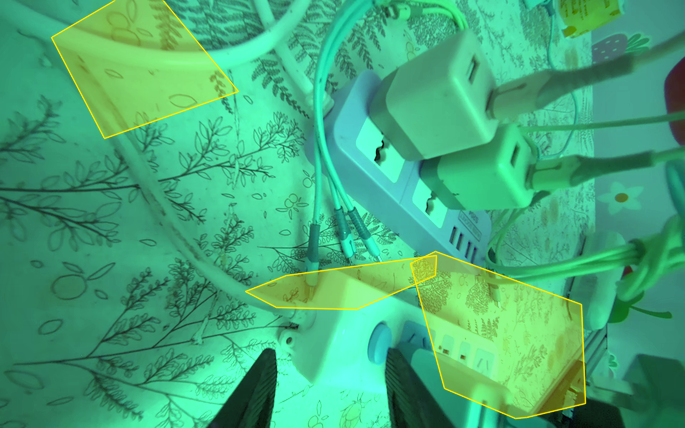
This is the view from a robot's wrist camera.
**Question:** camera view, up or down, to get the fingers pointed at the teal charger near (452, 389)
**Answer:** down

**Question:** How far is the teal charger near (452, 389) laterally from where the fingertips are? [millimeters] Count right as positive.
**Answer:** +56

